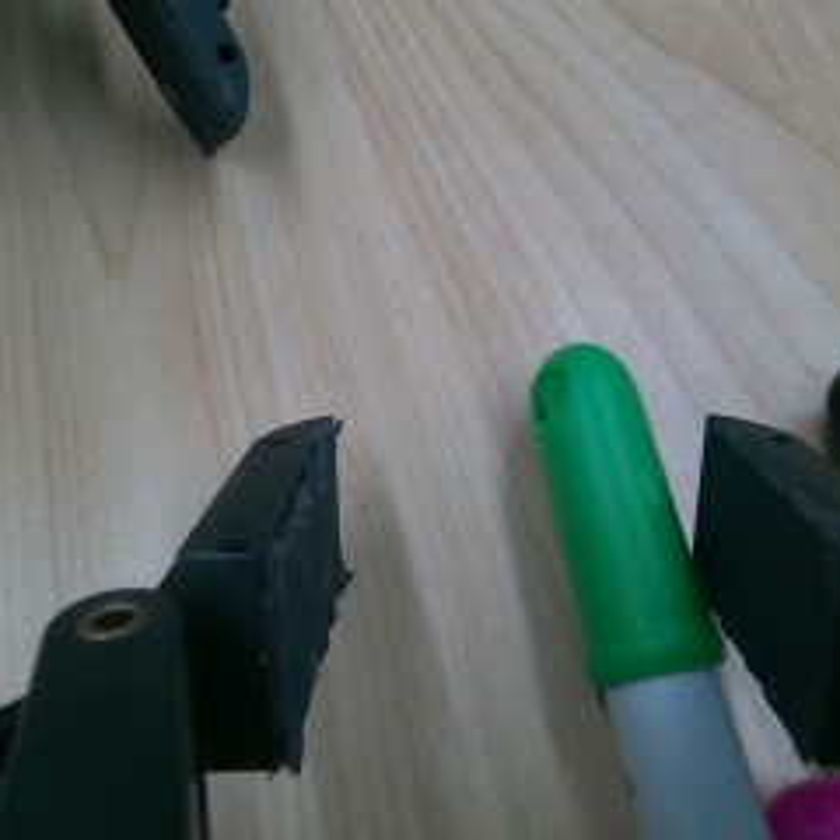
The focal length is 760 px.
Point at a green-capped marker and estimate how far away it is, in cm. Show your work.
Position in the image: (652, 638)
Edges: (579, 611), (695, 583)
Size in pixels = √((695 - 579)² + (611 - 583)²) = 119 px
True size ≈ 1.4 cm
Distance = focal length × true size / size in pixels = 760 × 1.4 / 119 = 8.9 cm
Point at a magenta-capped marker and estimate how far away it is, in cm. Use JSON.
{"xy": [817, 796], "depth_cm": 8.7}
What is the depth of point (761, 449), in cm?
7.9
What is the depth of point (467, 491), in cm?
11.3
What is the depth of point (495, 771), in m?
0.10
